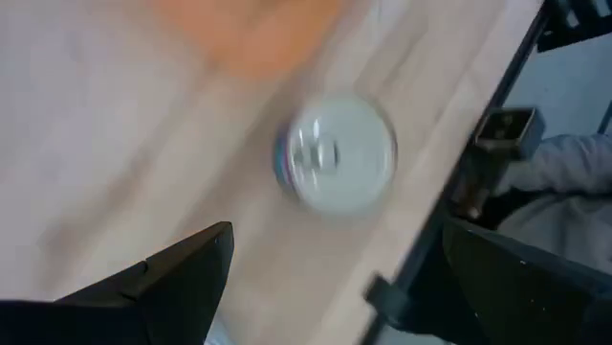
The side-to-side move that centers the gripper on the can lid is 0.9 cm right.
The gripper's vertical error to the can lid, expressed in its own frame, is 0.9 cm up.
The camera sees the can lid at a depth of 18.7 cm.
